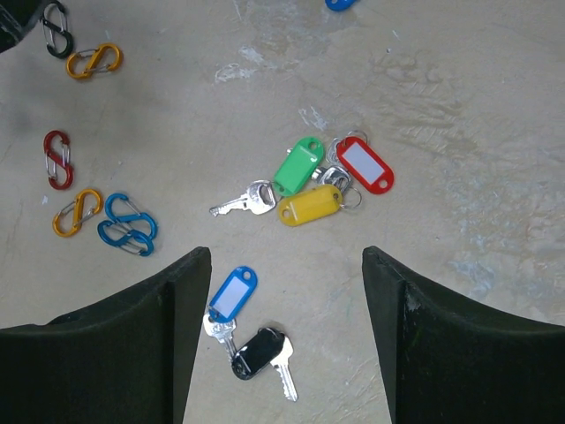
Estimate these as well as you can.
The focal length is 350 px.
What's the camera depth reading for pixel (487, 407)? No need to be exact.
=> 6 cm
Estimate, in the real 3D scene, the distance from pixel (293, 94) to pixel (274, 346). No need to be exact.
=> 19 cm
camera to pixel (293, 94) distance pls
No need to be exact.
=> 26 cm
Quick check: how far is pixel (487, 407) from pixel (357, 94)? No need to be exact.
=> 23 cm
Camera-to-pixel (357, 94) range? No need to be exact.
=> 25 cm
If I'm looking through this camera, how far away is pixel (260, 406)? No need to be exact.
=> 26 cm
